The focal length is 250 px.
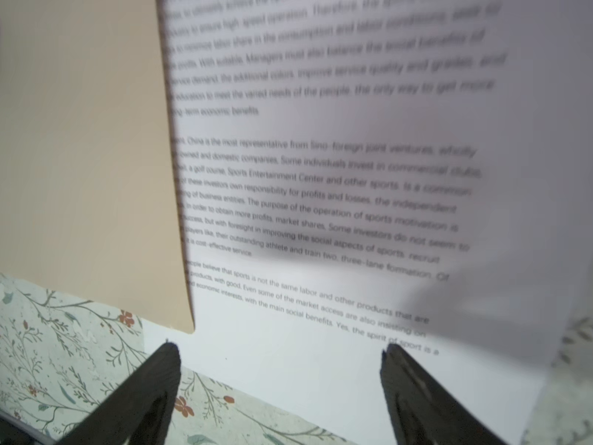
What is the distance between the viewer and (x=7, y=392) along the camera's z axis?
12.04 inches

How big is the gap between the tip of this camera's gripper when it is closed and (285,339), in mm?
40

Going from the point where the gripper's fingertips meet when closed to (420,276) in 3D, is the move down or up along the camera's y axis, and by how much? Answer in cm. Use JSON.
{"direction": "up", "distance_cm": 2.8}

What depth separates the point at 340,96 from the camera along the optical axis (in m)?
0.095

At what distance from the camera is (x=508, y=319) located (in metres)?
0.098

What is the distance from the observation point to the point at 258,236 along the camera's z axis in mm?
123

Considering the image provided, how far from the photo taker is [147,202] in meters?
0.137

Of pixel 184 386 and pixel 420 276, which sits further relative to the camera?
pixel 184 386

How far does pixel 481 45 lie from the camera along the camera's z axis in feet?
0.261

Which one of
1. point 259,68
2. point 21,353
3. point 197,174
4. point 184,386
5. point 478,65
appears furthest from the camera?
point 21,353

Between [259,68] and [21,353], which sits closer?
[259,68]

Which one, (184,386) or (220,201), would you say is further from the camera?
(184,386)

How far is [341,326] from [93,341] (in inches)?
8.39

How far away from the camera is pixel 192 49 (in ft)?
0.352

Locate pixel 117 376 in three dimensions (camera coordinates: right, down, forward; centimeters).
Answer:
(-15.1, 12.1, 20.2)

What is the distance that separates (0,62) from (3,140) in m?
0.050

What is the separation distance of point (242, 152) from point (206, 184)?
0.087 ft

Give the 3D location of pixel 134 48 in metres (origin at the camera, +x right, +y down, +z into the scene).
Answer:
(-0.079, -0.079, 0.115)

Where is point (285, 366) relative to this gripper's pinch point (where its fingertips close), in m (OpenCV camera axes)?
(0.000, 0.026, 0.044)

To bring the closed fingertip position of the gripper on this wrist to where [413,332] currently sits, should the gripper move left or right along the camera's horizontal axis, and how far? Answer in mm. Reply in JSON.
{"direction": "right", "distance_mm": 57}

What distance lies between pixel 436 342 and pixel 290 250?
71 mm

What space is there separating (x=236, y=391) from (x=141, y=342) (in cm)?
8.1

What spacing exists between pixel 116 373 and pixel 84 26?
23.2 centimetres

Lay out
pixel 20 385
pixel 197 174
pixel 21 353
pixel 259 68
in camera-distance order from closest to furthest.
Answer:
pixel 259 68
pixel 197 174
pixel 21 353
pixel 20 385

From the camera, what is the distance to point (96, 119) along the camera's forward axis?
0.134m

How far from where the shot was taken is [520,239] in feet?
0.296

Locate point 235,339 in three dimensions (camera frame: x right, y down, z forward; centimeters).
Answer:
(-3.6, 6.5, 14.6)
